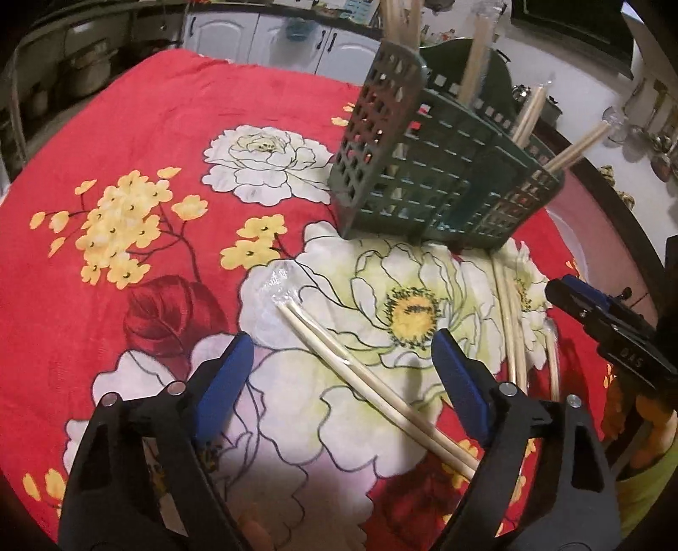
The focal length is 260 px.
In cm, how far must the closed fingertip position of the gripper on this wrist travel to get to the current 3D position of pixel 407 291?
5.5

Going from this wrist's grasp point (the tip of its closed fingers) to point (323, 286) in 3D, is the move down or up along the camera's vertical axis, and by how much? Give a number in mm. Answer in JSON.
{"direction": "up", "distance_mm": 26}

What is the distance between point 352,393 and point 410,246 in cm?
11.3

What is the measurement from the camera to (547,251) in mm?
289

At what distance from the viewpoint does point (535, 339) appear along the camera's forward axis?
0.184m

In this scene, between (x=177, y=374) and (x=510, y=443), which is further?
(x=177, y=374)

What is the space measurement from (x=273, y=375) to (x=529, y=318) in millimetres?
230

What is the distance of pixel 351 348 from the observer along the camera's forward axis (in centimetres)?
12.7

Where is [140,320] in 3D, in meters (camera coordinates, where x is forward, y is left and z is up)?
(0.096, 0.094, -0.024)

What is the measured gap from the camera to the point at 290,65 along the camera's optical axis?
1144 millimetres

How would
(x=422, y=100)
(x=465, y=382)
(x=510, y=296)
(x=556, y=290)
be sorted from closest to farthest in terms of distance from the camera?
1. (x=465, y=382)
2. (x=422, y=100)
3. (x=556, y=290)
4. (x=510, y=296)

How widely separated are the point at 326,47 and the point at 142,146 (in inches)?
57.61

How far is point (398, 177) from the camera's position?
0.142 m

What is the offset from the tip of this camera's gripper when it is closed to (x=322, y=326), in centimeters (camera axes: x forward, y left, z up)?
(-0.4, 0.8, 0.7)

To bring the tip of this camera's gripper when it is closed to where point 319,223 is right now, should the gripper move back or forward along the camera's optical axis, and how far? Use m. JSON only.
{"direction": "forward", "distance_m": 0.038}

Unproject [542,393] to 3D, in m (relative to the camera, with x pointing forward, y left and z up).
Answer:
(0.151, -0.171, -0.104)

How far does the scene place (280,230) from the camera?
0.153 m

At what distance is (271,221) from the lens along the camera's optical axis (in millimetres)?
155

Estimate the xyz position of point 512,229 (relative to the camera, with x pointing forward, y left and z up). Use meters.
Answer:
(0.209, -0.167, 0.039)

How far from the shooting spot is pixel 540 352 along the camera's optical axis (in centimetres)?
17.7

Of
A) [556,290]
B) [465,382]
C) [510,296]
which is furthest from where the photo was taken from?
[510,296]

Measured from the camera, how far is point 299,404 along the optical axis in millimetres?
101

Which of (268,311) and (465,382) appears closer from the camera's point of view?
(465,382)

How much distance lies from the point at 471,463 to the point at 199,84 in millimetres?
461

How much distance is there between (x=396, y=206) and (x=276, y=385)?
0.127 m

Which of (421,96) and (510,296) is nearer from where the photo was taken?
(421,96)

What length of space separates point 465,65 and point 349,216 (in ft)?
0.493
